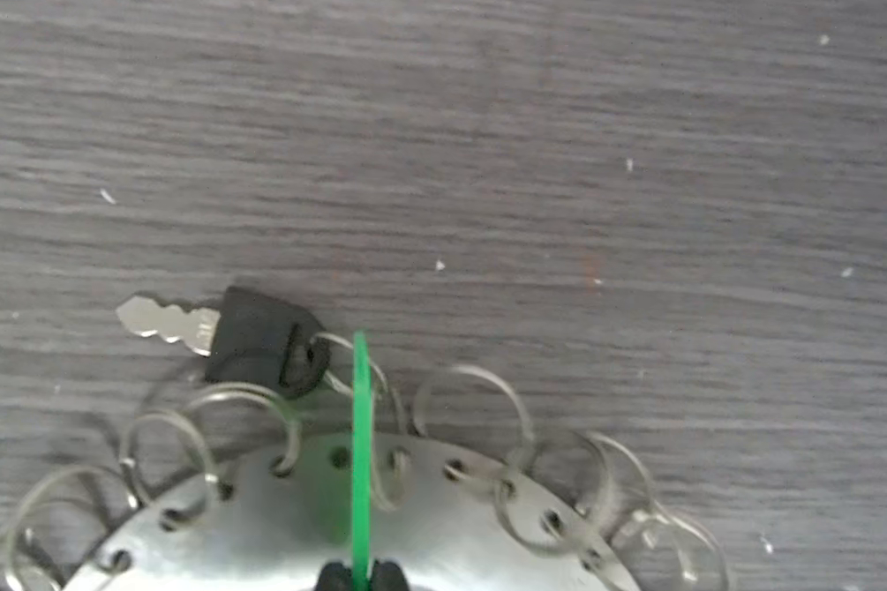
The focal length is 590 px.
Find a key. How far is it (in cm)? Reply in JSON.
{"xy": [252, 336], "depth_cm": 11.7}
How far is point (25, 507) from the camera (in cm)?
11.4
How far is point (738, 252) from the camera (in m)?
0.126
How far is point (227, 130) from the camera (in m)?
0.116
